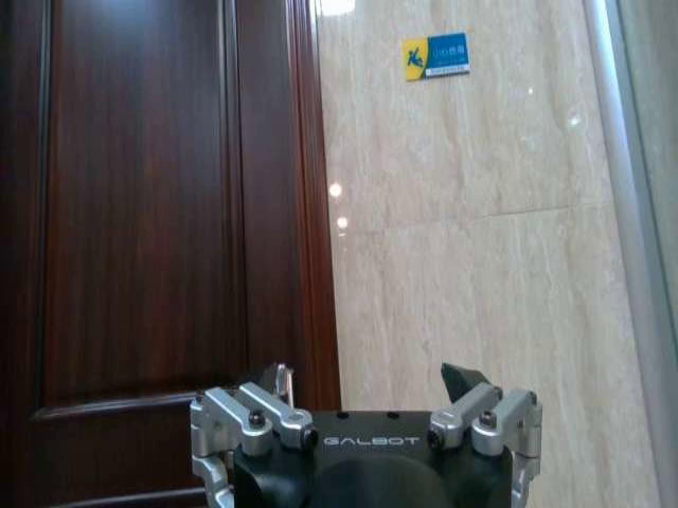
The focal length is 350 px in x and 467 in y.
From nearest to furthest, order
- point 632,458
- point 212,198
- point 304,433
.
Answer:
point 304,433
point 632,458
point 212,198

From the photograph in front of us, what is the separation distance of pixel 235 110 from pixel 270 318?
1.159 ft

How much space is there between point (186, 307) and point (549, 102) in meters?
0.789

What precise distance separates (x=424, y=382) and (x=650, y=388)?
1.228ft

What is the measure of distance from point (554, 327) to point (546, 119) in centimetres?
29.5

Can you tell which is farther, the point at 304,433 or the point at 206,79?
the point at 206,79

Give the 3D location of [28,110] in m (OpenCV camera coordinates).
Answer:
(-0.722, -0.258, 0.784)

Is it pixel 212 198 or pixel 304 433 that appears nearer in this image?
pixel 304 433

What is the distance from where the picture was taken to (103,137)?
0.774m

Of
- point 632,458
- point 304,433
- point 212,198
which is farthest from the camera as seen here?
point 212,198

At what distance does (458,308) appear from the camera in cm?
61.7

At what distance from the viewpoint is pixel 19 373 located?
2.367 ft

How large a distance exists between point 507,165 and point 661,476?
45.8cm

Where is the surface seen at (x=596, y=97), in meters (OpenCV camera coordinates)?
(0.484, -0.233, 0.652)

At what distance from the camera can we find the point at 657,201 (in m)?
0.586

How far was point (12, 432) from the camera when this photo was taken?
0.710 meters

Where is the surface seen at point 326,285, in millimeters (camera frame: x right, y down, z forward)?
(-28, 32, 597)

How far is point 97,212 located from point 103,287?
0.418 ft

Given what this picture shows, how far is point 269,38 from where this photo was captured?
0.773 meters

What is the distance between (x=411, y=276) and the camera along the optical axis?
2.057 ft

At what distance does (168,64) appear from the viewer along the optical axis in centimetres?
78.3

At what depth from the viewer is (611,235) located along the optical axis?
2.039 feet
